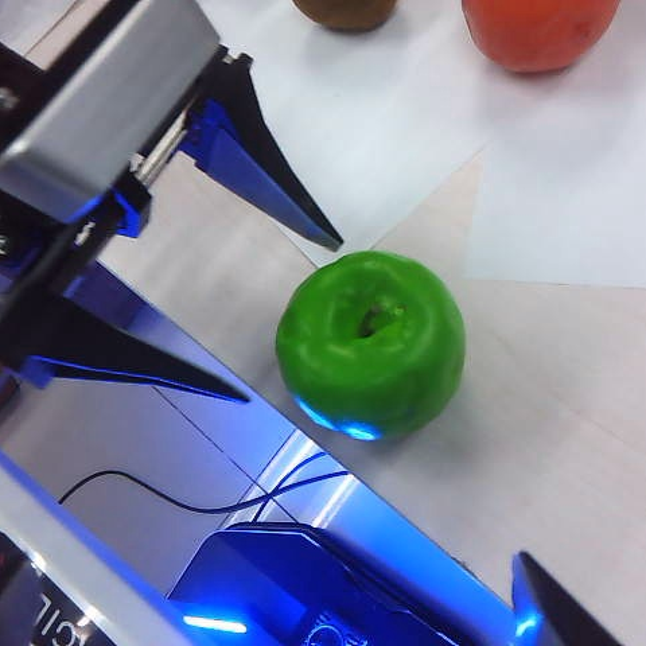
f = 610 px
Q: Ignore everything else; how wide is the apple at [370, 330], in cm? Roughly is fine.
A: 7 centimeters
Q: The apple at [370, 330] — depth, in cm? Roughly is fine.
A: 25 centimeters
